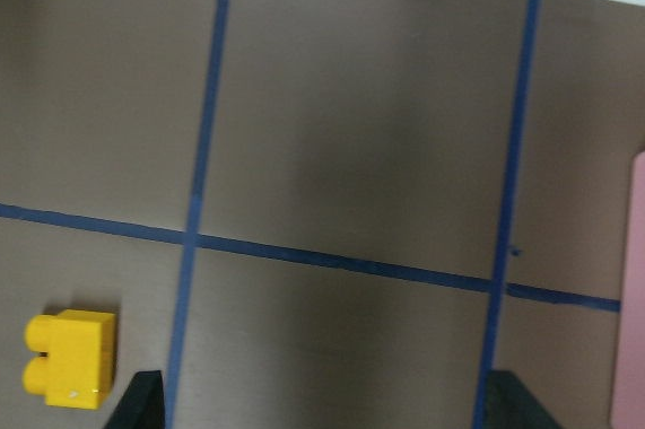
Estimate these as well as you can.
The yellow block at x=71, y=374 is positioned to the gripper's left.
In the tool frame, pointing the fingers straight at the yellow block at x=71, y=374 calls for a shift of 6.6 inches left and 3.9 inches down.
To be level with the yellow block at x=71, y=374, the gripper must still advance 8.0 inches.
